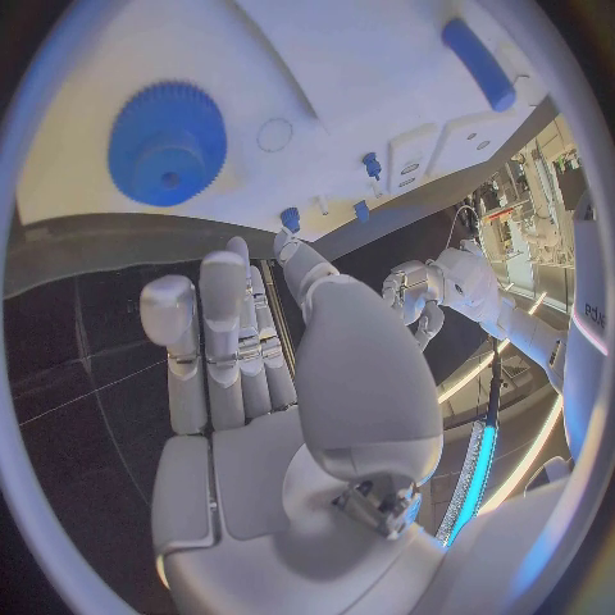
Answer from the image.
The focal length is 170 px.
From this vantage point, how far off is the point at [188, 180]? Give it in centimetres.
It's 6.9 cm away.
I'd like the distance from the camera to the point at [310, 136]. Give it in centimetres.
Maybe 9.7 cm.
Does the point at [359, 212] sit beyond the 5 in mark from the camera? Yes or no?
yes
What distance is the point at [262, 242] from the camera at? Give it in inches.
10.2 in.
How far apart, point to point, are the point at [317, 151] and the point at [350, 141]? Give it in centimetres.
Around 2.9 cm.
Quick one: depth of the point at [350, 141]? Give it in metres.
Close to 0.111 m.
